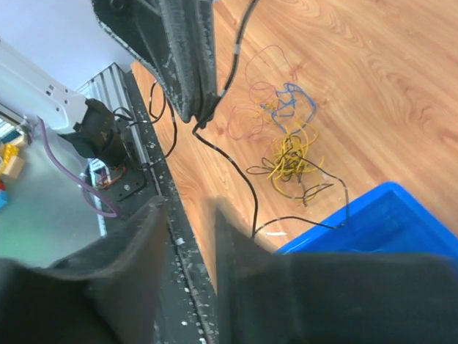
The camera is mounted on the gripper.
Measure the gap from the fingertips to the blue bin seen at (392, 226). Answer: 32.5 centimetres
